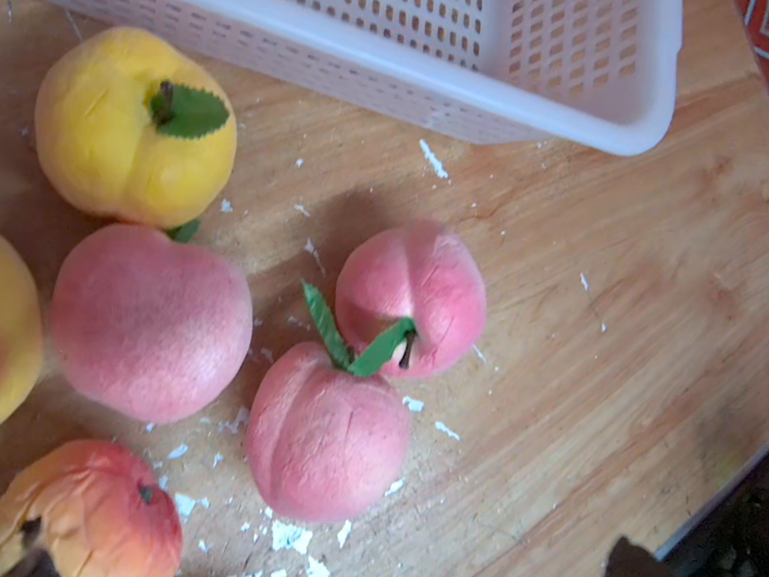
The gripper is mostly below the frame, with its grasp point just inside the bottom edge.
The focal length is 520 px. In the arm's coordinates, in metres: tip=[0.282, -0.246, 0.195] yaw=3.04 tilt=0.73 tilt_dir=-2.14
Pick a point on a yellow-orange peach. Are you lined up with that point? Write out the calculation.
Yellow-orange peach: at (108, 527)
Going straight down, the gripper lands at: (181, 449)
Error right in the image ~ -0.034 m
Error up in the image ~ -0.015 m
Image right, in the arm's axes = (cos(yaw), sin(yaw)) = (cos(3.04), sin(3.04)) = (-0.995, 0.101)
Image up, in the arm's axes = (-sin(yaw), cos(yaw)) = (-0.101, -0.995)
Move = error right * image right + error up * image up = -0.034 * (-0.995, 0.101) + (-0.015) * (-0.101, -0.995) = (0.035, 0.011) m
New position = tip + move = (0.282, -0.246) + (0.035, 0.011) = (0.317, -0.235) m
Distance to move = sqrt(0.035**2 + 0.011**2) = 0.037 m
Lined up (within 0.02 m)? 0.037 >= 0.02, so no
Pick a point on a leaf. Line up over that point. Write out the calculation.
Leaf: at (366, 365)
Going straight down, the gripper lands at: (181, 449)
Error right in the image ~ 0.067 m
Error up in the image ~ 0.038 m
Image right, in the arm's axes = (cos(yaw), sin(yaw)) = (cos(3.04), sin(3.04)) = (-0.995, 0.101)
Image up, in the arm's axes = (-sin(yaw), cos(yaw)) = (-0.101, -0.995)
Move = error right * image right + error up * image up = 0.067 * (-0.995, 0.101) + 0.038 * (-0.101, -0.995) = (-0.071, -0.031) m
New position = tip + move = (0.282, -0.246) + (-0.071, -0.031) = (0.211, -0.277) m
Distance to move = sqrt((-0.071)**2 + (-0.031)**2) = 0.077 m
Lined up already (within 0.02 m)? 0.077 >= 0.02, so no
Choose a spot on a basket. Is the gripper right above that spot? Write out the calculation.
Basket: at (485, 27)
Going straight down, the gripper lands at: (181, 449)
Error right in the image ~ 0.187 m
Error up in the image ~ 0.250 m
Image right, in the arm's axes = (cos(yaw), sin(yaw)) = (cos(3.04), sin(3.04)) = (-0.995, 0.101)
Image up, in the arm's axes = (-sin(yaw), cos(yaw)) = (-0.101, -0.995)
Move = error right * image right + error up * image up = 0.187 * (-0.995, 0.101) + 0.250 * (-0.101, -0.995) = (-0.211, -0.230) m
New position = tip + move = (0.282, -0.246) + (-0.211, -0.230) = (0.071, -0.476) m
Distance to move = sqrt((-0.211)**2 + (-0.230)**2) = 0.312 m
Lined up (within 0.02 m)? 0.312 >= 0.02, so no
